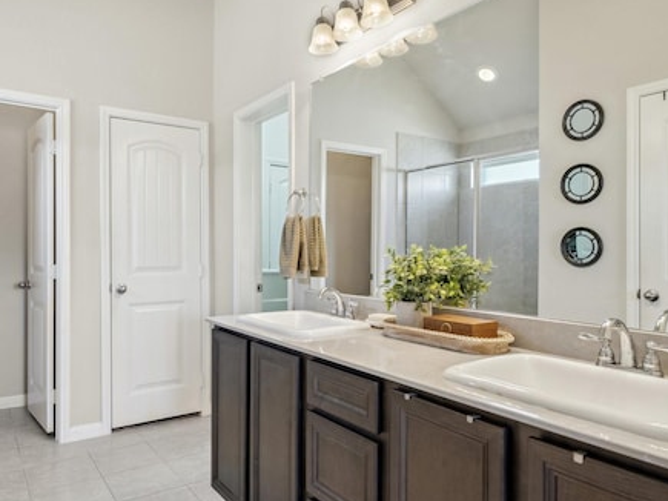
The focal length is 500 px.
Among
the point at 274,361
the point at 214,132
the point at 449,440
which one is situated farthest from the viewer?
the point at 214,132

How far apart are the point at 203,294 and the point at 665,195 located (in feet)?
9.53

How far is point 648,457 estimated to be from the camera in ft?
2.87

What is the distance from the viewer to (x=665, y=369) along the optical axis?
138 centimetres

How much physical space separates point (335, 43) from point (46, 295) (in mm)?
2391

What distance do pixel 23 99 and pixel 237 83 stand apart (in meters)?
1.33

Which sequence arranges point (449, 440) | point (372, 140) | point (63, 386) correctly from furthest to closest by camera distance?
1. point (63, 386)
2. point (372, 140)
3. point (449, 440)

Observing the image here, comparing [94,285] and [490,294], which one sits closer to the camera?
[490,294]

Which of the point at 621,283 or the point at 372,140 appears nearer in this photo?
the point at 621,283

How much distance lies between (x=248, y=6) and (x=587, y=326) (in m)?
2.80

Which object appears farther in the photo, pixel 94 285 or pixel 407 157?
pixel 94 285

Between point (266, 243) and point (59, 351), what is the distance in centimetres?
181

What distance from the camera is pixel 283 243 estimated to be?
8.94 feet

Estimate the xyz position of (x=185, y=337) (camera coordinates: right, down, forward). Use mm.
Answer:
(-1081, 627, 3525)

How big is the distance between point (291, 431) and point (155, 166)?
232 cm

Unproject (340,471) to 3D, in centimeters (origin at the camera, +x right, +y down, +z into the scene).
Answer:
(1, 68, 156)

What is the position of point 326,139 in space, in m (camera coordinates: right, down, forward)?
(-0.05, -0.58, 2.58)

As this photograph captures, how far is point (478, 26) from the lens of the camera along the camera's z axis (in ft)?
6.17

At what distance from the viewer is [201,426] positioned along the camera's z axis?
3.40 meters

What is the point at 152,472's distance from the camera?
266cm

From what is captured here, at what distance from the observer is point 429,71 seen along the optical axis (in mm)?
2067

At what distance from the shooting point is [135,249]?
3302mm

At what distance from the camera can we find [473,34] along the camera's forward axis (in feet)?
6.26
